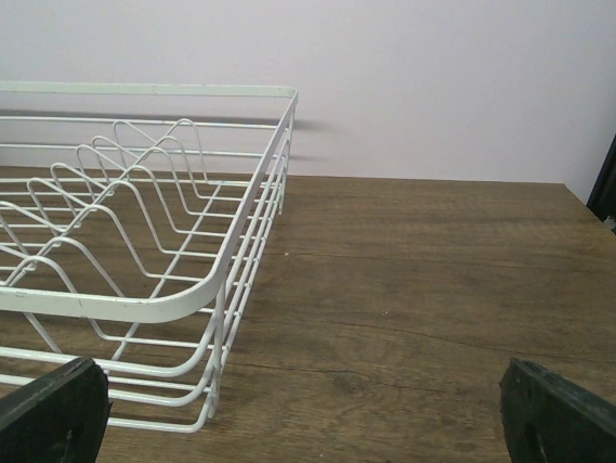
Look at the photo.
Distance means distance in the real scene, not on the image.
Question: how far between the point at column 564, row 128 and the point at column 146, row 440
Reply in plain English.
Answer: They're about 48.5 cm apart.

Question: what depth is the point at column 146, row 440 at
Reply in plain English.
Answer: The point at column 146, row 440 sits about 21.8 cm away.

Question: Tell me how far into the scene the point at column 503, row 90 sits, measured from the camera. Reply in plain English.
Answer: 44.0 cm or so.

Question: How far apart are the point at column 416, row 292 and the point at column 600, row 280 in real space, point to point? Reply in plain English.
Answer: Estimated: 15.0 cm.

